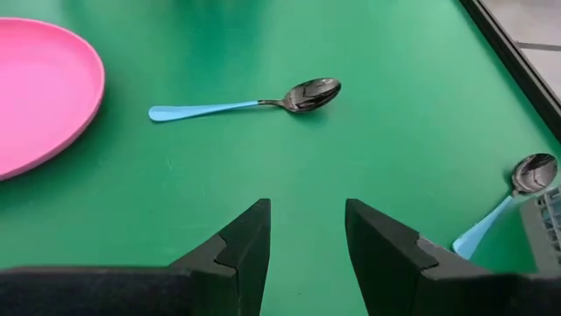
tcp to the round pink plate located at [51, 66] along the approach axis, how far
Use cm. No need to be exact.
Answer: ~21 cm.
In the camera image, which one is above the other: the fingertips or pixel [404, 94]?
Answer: Pixel [404, 94].
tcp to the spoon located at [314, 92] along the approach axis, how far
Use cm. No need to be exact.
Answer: ~21 cm.
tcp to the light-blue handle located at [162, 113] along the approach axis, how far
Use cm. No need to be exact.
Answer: ~19 cm.
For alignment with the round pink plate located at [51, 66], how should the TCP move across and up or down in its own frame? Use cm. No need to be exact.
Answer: 25 cm left, 4 cm up.
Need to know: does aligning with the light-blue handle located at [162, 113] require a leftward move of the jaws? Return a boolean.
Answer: True
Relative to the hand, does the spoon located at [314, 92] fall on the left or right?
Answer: Right.
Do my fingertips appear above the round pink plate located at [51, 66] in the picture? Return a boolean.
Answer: False.
